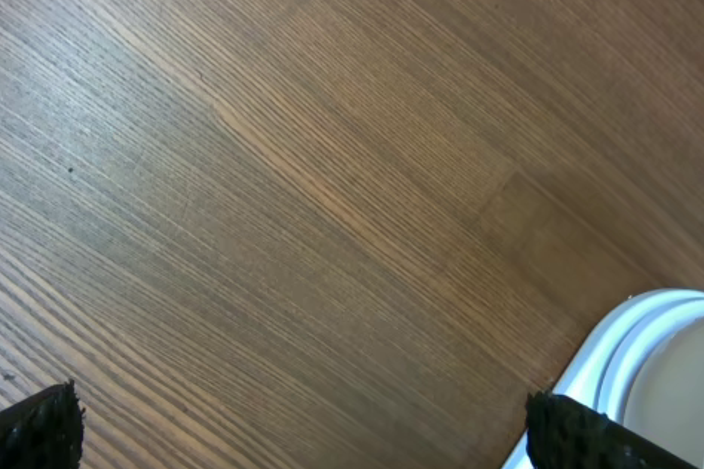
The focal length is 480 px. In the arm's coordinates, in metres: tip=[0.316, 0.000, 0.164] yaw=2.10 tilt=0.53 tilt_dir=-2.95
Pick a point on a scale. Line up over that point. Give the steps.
Scale: at (649, 318)
Spot straight below the gripper: (251, 320)
Gap right in the image ≈ 0.231 m
Gap up in the image ≈ 0.003 m
Image right, in the arm's axes = (cos(yaw), sin(yaw)) = (cos(2.10), sin(2.10)) = (-0.505, 0.863)
Image up, in the arm's axes = (-sin(yaw), cos(yaw)) = (-0.863, -0.505)
Move = gap right * image right + gap up * image up = 0.231 * (-0.505, 0.863) + 0.003 * (-0.863, -0.505) = (-0.119, 0.198) m
Goal = tip + move = (0.316, 0.000) + (-0.119, 0.198) = (0.197, 0.198) m
Length of the move = sqrt((-0.119)^2 + 0.198^2) = 0.231 m
Already lined up (within 0.02 m)? 0.231 >= 0.02, so no
